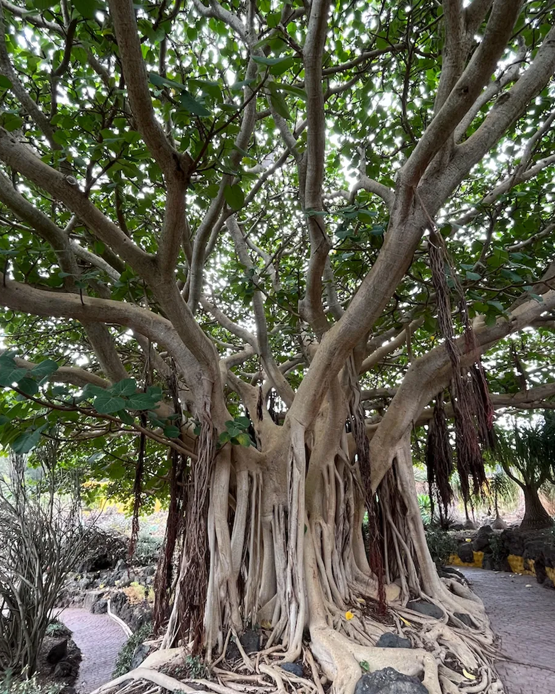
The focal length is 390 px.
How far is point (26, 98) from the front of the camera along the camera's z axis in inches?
85.3

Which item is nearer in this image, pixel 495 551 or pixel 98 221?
pixel 98 221

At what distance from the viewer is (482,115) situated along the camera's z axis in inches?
137

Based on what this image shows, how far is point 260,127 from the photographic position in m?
3.56

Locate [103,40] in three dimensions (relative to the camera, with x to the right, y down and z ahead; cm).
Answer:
(-90, -157, 212)

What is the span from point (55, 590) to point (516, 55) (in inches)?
218

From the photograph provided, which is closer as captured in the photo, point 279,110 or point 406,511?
point 279,110

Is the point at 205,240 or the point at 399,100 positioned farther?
the point at 399,100

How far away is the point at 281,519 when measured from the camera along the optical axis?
2911 millimetres

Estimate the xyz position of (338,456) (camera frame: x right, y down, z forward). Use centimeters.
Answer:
(53, 97, 341)

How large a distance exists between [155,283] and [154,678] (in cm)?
218

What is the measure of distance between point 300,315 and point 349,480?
151 centimetres

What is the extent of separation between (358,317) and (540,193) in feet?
7.02

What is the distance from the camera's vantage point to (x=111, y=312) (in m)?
2.37

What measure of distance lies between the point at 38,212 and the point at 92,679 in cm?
405

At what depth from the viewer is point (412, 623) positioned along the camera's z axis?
2749 millimetres

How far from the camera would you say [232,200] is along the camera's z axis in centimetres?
168

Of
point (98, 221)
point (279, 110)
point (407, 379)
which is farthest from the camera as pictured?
point (407, 379)

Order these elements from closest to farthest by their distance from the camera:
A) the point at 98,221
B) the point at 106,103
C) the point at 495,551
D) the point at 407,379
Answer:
the point at 98,221, the point at 106,103, the point at 407,379, the point at 495,551

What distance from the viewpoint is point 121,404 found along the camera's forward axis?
1.73 metres

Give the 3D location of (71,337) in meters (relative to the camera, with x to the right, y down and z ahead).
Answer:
(-2.12, -0.09, 4.07)

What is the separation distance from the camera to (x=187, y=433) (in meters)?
3.04

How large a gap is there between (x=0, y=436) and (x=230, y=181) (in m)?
2.03
